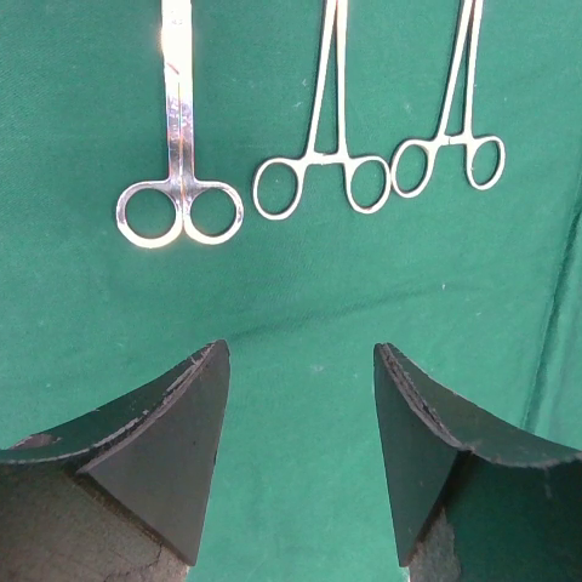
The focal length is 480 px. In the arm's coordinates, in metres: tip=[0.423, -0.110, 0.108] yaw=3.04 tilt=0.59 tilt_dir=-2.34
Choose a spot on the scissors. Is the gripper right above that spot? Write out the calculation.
Scissors: pixel (182, 187)
Going straight down, the gripper lands at: (237, 259)
Error right in the image: about -0.021 m
Error up in the image: about 0.035 m
Image right, in the arm's axes = (cos(yaw), sin(yaw)) = (cos(3.04), sin(3.04)) = (-0.995, 0.101)
Image up, in the arm's axes = (-sin(yaw), cos(yaw)) = (-0.101, -0.995)
Move = error right * image right + error up * image up = -0.021 * (-0.995, 0.101) + 0.035 * (-0.101, -0.995) = (0.017, -0.037) m
Target = tip + move = (0.423, -0.110) + (0.017, -0.037) = (0.440, -0.147) m
Length of the move = sqrt(0.017^2 + (-0.037)^2) = 0.041 m
Lined up (within 0.02 m)? 0.041 >= 0.02, so no
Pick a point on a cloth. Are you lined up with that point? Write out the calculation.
Cloth: pixel (524, 290)
Going straight down, the gripper lands at: (237, 259)
Error right in the image: about 0.187 m
Error up in the image: about -0.047 m
Image right, in the arm's axes = (cos(yaw), sin(yaw)) = (cos(3.04), sin(3.04)) = (-0.995, 0.101)
Image up, in the arm's axes = (-sin(yaw), cos(yaw)) = (-0.101, -0.995)
Move = error right * image right + error up * image up = 0.187 * (-0.995, 0.101) + (-0.047) * (-0.101, -0.995) = (-0.181, 0.066) m
Target = tip + move = (0.423, -0.110) + (-0.181, 0.066) = (0.242, -0.044) m
Length of the move = sqrt((-0.181)^2 + 0.066^2) = 0.193 m
Lined up (within 0.02 m)? 0.193 >= 0.02, so no
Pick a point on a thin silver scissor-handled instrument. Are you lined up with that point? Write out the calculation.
Thin silver scissor-handled instrument: pixel (471, 33)
Going straight down, the gripper lands at: (237, 259)
Error right in the image: about 0.117 m
Error up in the image: about 0.097 m
Image right, in the arm's axes = (cos(yaw), sin(yaw)) = (cos(3.04), sin(3.04)) = (-0.995, 0.101)
Image up, in the arm's axes = (-sin(yaw), cos(yaw)) = (-0.101, -0.995)
Move = error right * image right + error up * image up = 0.117 * (-0.995, 0.101) + 0.097 * (-0.101, -0.995) = (-0.126, -0.085) m
Target = tip + move = (0.423, -0.110) + (-0.126, -0.085) = (0.297, -0.195) m
Length of the move = sqrt((-0.126)^2 + (-0.085)^2) = 0.152 m
Lined up (within 0.02 m)? 0.152 >= 0.02, so no
